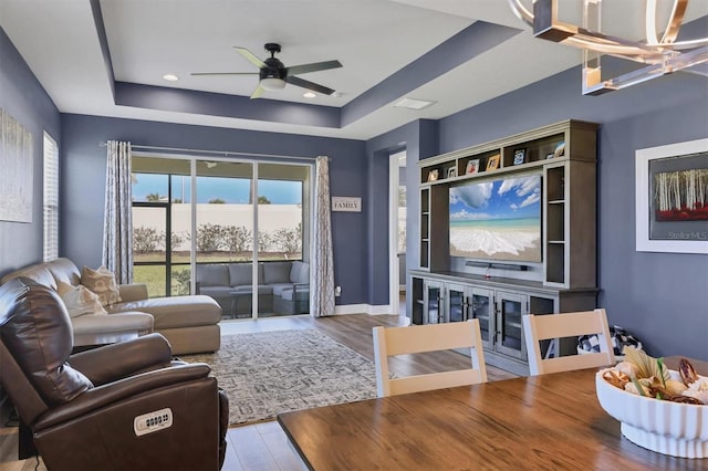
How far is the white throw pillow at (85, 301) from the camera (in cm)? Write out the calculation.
Edges: (57, 282), (107, 313)
Actual size ≈ 44.7 cm
Size in pixels = sqrt((107 - 57)^2 + (313 - 282)^2) = 59 px
Focal length ≈ 470 px
Distance = focal length * actual size / size in pixels = 470 * 44.7 / 59 = 356.1 cm
